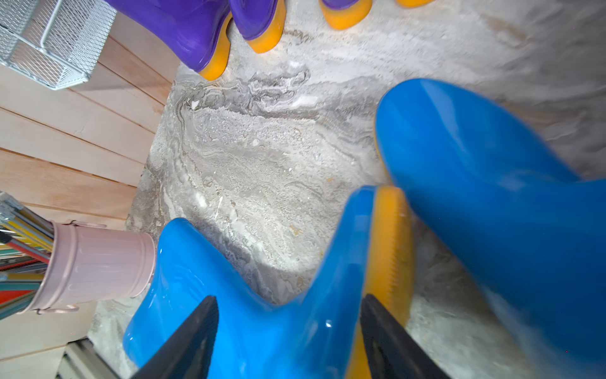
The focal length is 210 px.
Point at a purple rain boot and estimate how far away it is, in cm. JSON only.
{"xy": [259, 16], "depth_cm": 28.7}
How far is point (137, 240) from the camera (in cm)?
31.5
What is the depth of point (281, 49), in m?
0.317
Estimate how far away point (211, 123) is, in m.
0.353
